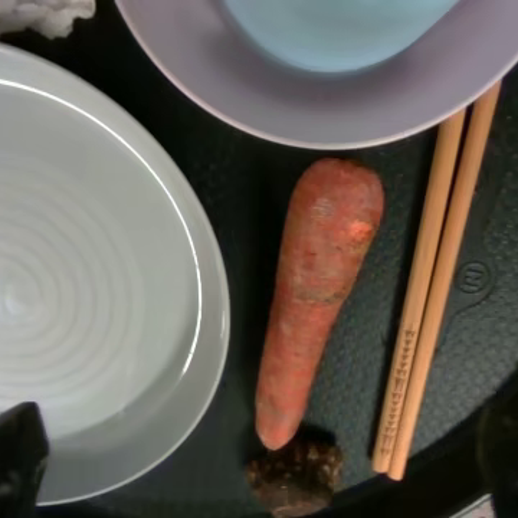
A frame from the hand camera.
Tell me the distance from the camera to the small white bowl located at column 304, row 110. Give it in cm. About 13.5 centimeters.
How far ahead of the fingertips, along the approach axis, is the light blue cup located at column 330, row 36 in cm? About 9.6 centimeters.
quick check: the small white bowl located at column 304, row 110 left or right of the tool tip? Right.
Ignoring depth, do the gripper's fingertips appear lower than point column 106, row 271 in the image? Yes.
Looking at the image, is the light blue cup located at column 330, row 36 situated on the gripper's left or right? Right.
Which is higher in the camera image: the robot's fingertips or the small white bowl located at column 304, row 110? The small white bowl located at column 304, row 110.
